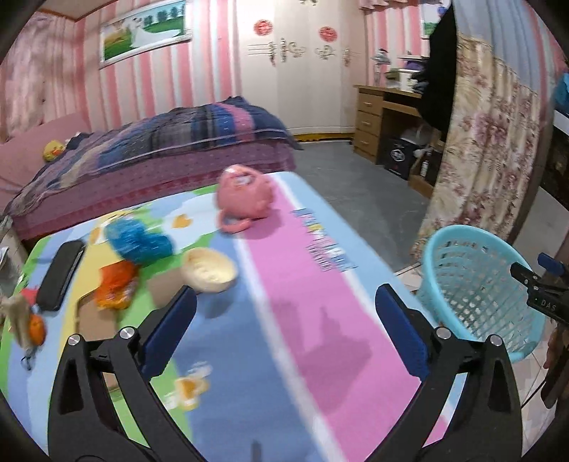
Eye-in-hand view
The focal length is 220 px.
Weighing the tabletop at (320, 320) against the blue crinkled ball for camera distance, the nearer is the tabletop.
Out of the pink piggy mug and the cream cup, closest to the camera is the cream cup.
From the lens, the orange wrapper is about 207 millimetres away.
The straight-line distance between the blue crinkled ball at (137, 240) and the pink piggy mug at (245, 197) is 161 millimetres.
